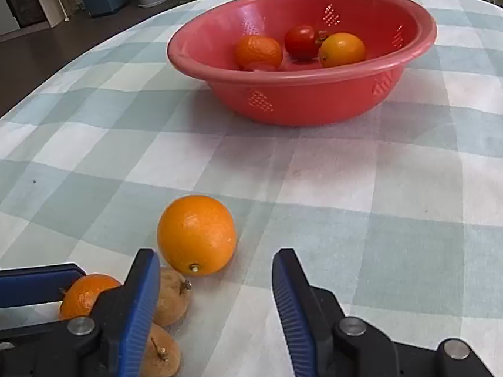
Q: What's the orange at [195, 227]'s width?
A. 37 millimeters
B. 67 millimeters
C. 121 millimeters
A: A
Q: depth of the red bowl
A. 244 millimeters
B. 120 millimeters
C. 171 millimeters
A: A
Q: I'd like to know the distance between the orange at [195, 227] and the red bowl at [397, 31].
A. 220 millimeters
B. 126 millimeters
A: A
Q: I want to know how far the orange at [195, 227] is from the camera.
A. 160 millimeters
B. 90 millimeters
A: A
